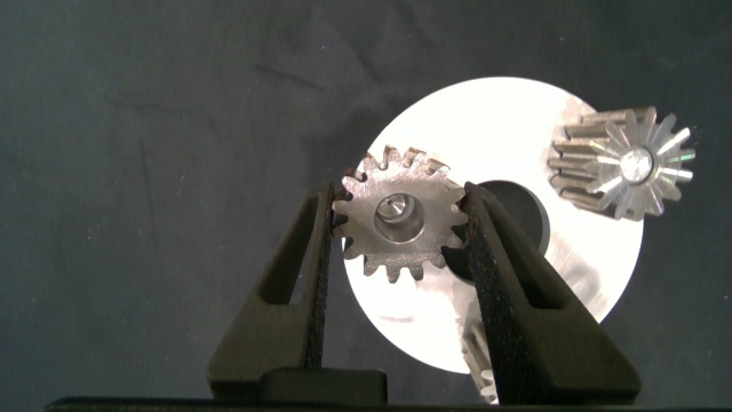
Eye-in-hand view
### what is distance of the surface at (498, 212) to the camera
10.3 centimeters.

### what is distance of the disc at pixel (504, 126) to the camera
16.0 centimeters.

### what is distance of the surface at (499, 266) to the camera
8.8 centimeters.

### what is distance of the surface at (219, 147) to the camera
16.3 centimeters.

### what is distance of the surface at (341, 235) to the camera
11.7 centimeters.

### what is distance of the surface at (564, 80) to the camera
16.4 centimeters.

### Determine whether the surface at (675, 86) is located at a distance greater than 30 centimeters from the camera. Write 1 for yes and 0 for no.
0

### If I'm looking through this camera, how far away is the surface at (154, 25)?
15.4 centimeters.

